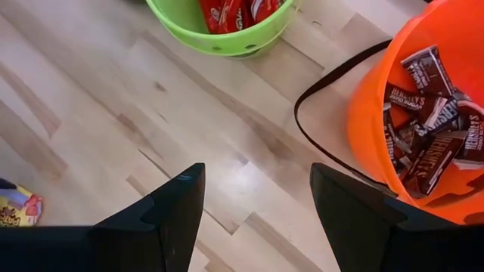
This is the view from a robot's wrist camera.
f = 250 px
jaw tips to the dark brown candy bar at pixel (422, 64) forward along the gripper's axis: 6.7 inches
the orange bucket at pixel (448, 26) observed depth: 8.1 inches
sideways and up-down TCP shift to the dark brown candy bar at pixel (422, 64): right: 7.0 inches and up: 1.4 inches
